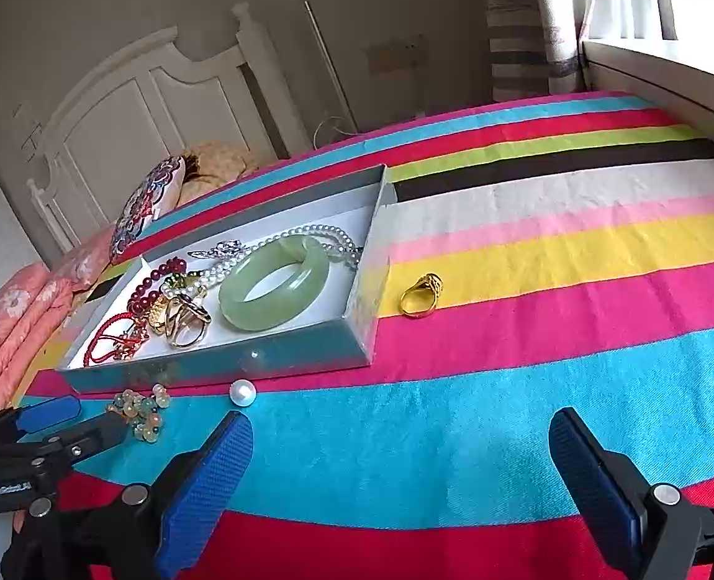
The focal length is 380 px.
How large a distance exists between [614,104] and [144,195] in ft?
3.604

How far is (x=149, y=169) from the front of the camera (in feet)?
4.297

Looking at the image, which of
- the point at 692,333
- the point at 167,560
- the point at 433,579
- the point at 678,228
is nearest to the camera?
the point at 167,560

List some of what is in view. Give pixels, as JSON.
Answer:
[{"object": "gold ring", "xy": [422, 294]}]

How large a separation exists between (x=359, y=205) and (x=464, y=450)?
223mm

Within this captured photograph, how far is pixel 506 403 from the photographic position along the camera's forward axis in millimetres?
135

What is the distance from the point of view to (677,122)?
0.267 metres

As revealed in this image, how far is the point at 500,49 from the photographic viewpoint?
0.685 m

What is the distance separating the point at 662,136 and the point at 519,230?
217mm

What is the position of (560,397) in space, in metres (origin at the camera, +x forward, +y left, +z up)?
(0.127, -0.077, -0.041)

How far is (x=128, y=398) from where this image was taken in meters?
0.216

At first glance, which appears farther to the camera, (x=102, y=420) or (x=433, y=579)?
(x=102, y=420)

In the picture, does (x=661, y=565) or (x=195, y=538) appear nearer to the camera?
(x=661, y=565)

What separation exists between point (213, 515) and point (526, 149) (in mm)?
349

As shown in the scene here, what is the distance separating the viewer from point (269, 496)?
0.142 meters

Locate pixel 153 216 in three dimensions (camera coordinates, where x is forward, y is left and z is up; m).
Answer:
(0.912, 0.548, 0.201)

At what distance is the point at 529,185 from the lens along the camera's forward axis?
0.255m

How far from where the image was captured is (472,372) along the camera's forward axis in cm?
15.3
